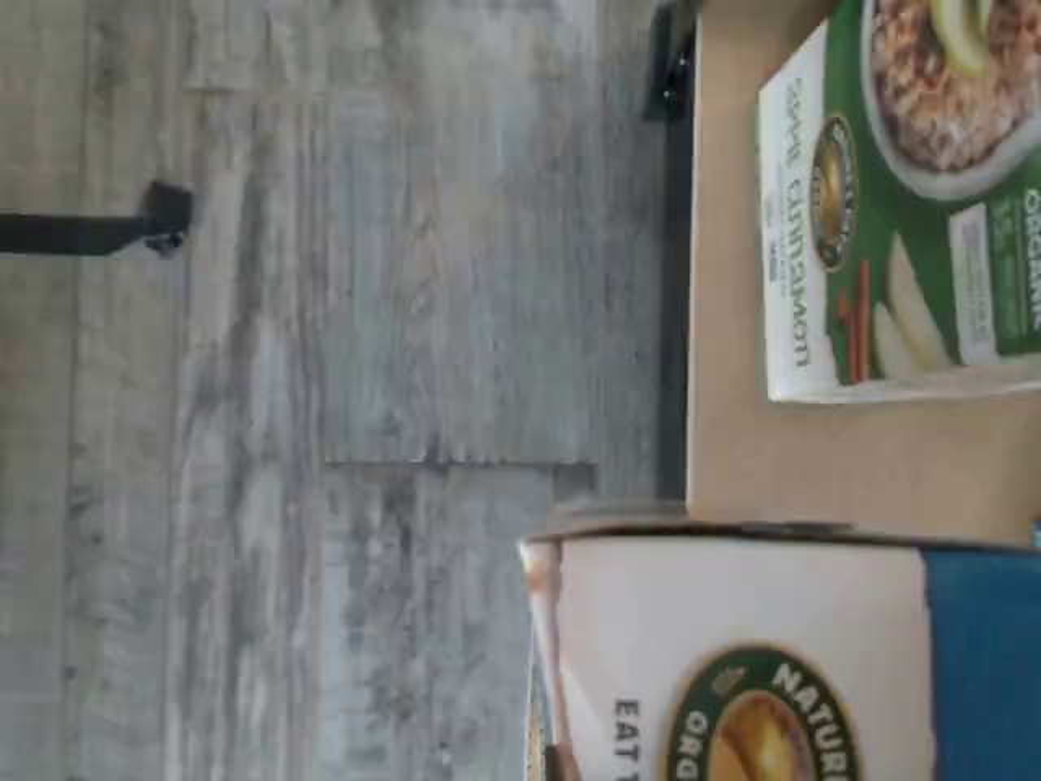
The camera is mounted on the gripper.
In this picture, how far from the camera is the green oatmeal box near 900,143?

Approximately 271 mm.

